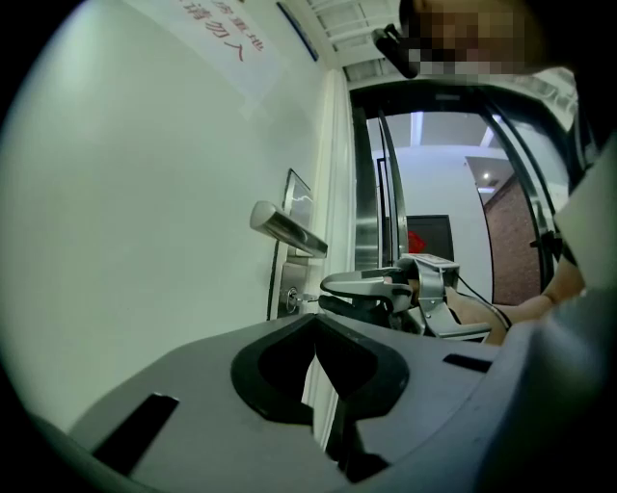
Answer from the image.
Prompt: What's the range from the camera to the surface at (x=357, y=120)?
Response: 723 mm

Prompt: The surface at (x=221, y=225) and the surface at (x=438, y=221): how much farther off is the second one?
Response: 2698 mm

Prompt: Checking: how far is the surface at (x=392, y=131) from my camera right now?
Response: 3100 mm

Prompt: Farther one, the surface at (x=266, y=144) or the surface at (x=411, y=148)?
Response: The surface at (x=411, y=148)

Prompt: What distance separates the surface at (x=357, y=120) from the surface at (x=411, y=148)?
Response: 3845 mm

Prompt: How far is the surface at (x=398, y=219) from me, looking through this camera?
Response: 536 mm

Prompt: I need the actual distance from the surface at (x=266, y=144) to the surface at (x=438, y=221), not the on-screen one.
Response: 4163 mm

